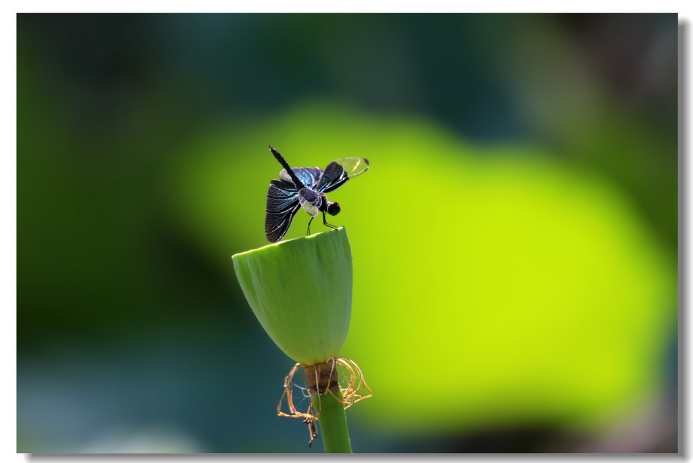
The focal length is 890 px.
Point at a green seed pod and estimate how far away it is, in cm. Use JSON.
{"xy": [300, 293], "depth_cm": 35.8}
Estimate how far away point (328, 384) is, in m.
0.360
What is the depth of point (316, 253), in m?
0.356
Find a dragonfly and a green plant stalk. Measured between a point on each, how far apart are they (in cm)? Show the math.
Dragonfly: at (306, 192), depth ≈ 40.3 cm
Green plant stalk: at (333, 422), depth ≈ 35.2 cm
Difference in the image plane ≈ 9.4 cm
Depth difference = 40.3 - 35.2 = 5.1 cm
Distance = sqrt(difference in the image plane^2 + depth difference^2) = sqrt(9.4^2 + 5.1^2) = 10.7 cm
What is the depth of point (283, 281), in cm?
35.8
